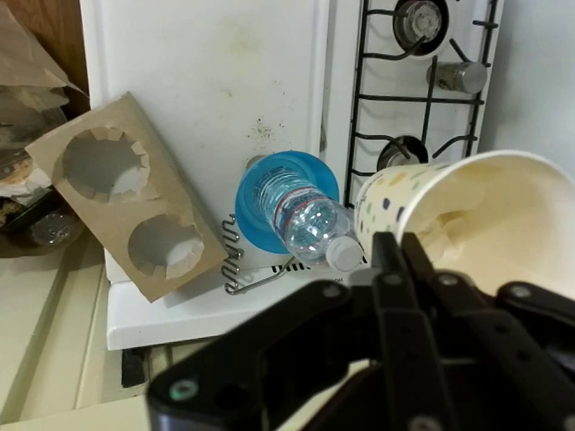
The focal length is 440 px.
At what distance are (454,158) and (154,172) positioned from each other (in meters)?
0.51

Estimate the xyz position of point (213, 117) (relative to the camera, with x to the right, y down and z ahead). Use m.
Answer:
(-0.092, -0.124, 0.558)

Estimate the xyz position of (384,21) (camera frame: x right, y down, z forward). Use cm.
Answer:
(14.5, -28.8, 64.7)

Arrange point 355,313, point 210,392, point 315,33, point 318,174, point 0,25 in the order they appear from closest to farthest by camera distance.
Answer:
point 210,392 → point 355,313 → point 318,174 → point 315,33 → point 0,25

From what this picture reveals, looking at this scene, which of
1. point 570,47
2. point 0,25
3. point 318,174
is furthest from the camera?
point 0,25

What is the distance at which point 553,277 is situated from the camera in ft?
0.62

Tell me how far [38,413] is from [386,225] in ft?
1.61

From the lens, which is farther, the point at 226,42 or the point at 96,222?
the point at 226,42

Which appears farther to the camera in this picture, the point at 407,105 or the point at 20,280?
the point at 20,280

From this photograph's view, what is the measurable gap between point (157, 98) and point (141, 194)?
0.12 metres

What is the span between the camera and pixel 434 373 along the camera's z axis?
0.08 meters

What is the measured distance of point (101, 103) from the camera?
0.52 m

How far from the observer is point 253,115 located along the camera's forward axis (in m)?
0.57

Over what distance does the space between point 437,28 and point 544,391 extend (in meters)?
0.70

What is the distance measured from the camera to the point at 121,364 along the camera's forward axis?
0.56 m

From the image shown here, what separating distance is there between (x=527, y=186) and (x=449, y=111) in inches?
22.45

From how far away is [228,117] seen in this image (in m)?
0.56

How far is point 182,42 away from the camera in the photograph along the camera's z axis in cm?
52.2

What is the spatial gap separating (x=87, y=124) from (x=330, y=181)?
0.25 m

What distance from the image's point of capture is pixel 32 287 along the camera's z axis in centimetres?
73.6

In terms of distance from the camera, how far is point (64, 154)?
0.46 metres

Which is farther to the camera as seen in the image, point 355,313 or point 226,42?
point 226,42

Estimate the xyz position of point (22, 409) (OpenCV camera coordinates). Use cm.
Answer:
(-29.0, 21.4, 49.9)
